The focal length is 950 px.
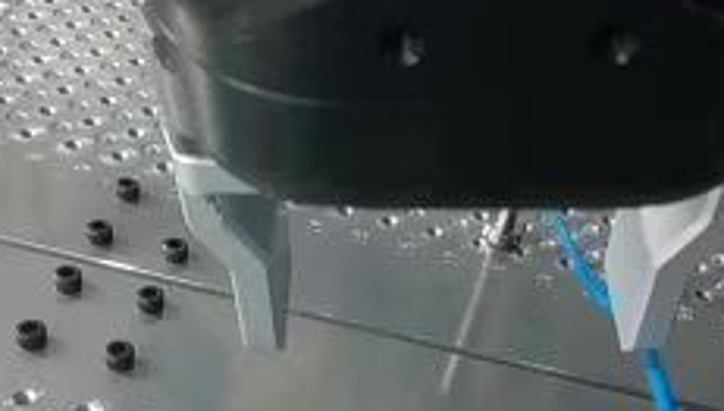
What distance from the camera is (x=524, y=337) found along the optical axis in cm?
36.9

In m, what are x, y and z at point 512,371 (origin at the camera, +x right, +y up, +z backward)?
(0.056, -0.062, -0.351)

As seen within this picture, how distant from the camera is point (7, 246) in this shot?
36.0 centimetres

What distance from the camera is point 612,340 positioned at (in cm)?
37.5

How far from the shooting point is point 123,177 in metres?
0.407

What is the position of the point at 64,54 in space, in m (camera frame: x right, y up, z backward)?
(-0.147, 0.074, -0.479)

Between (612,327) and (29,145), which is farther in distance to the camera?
(29,145)

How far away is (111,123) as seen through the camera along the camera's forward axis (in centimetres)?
43.7

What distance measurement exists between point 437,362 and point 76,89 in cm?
22.3

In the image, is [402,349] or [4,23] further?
[4,23]

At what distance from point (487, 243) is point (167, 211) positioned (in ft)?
0.449

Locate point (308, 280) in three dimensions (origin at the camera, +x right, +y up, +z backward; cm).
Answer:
(-2.1, -3.0, -37.3)

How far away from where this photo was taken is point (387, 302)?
37.1cm

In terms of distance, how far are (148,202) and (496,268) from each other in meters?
0.148

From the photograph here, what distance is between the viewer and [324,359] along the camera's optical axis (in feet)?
1.114

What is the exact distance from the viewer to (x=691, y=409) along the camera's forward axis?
1.162 ft

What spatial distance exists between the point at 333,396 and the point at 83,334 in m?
0.090

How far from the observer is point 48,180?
1.298 ft

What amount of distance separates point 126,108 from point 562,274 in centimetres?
21.3

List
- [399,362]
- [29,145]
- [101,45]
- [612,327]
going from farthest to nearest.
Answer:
[101,45] → [29,145] → [612,327] → [399,362]

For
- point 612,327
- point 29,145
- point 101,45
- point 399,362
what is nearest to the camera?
point 399,362

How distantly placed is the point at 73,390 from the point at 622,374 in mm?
200
